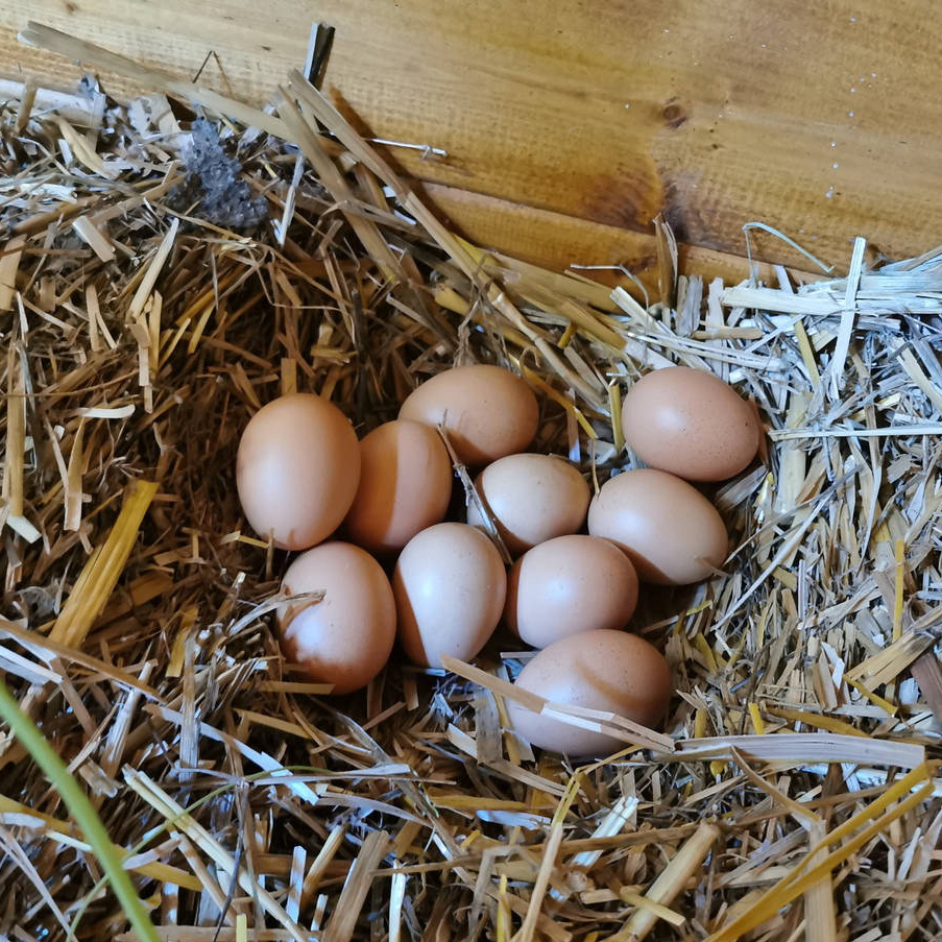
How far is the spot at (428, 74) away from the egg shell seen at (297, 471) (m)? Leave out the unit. 0.152
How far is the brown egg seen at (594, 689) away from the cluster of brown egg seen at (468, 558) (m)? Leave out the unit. 0.064
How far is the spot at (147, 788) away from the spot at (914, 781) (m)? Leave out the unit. 0.229
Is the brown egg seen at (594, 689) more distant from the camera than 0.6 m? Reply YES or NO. NO
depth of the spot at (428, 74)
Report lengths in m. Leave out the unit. 0.434
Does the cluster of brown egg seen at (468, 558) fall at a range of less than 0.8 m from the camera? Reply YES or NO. YES
